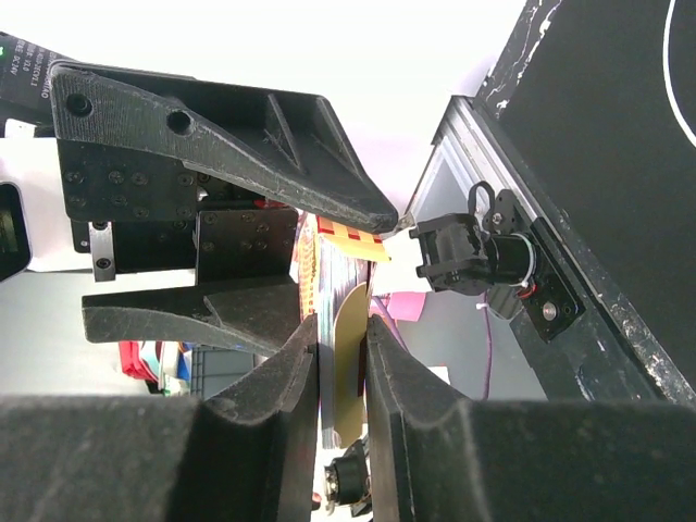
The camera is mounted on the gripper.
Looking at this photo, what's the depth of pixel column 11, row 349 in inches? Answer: Approx. 89.2 in.
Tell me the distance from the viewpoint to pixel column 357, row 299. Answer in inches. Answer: Approx. 4.6 in.
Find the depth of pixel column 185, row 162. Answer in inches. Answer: Approx. 6.0 in.
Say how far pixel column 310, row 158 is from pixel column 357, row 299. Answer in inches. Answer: Approx. 3.1 in.
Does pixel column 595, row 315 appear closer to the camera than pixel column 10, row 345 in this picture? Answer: Yes.
